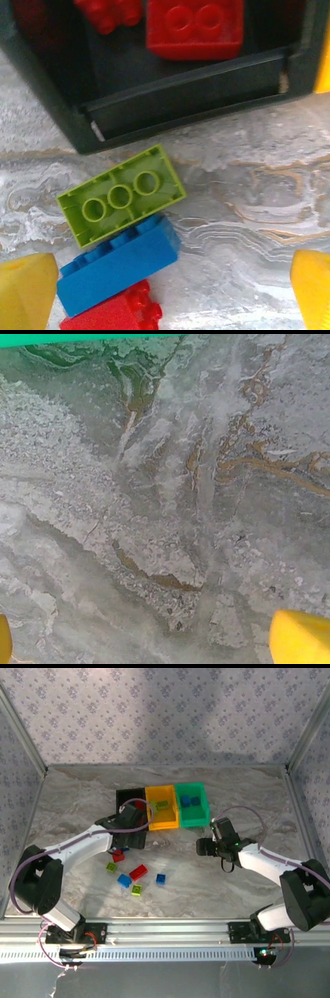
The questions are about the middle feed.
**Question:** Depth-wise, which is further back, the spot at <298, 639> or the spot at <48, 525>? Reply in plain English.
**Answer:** The spot at <48, 525>.

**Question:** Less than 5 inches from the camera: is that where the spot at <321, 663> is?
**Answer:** yes

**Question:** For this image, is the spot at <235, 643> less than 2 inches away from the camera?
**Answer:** no

